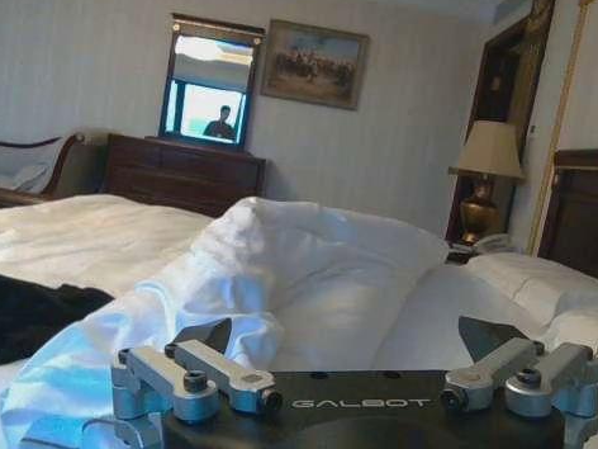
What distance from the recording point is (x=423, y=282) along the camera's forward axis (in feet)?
5.933

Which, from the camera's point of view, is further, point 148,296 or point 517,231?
point 517,231

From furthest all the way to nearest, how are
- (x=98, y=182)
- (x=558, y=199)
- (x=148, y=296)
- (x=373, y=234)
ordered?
1. (x=98, y=182)
2. (x=558, y=199)
3. (x=373, y=234)
4. (x=148, y=296)

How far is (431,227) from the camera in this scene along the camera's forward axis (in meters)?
4.147

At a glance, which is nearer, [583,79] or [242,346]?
[242,346]

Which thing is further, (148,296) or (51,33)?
(51,33)

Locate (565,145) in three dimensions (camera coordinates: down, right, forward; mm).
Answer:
(-394, 1326, 2419)

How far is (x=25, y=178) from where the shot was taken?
141.02 inches

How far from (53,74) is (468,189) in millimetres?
3471

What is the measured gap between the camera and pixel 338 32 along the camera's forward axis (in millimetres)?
3982

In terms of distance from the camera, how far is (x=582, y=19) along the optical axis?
2448mm

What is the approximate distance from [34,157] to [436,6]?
11.283ft

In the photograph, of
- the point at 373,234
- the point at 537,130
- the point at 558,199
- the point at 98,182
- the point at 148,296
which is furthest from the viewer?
the point at 98,182

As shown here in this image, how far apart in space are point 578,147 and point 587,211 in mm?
389

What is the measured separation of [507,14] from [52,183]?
3462 millimetres

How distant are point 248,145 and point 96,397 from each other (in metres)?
3.727

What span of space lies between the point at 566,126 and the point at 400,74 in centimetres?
181.5

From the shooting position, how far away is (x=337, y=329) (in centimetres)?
81.7

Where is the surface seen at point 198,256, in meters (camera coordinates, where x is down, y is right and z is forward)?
(0.042, -0.132, 0.666)

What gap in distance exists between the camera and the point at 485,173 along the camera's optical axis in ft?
8.843

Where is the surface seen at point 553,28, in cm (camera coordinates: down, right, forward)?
(-112.5, 145.9, 277.7)

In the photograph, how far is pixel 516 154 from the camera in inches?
108.32

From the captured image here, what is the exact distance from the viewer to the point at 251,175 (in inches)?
144.81
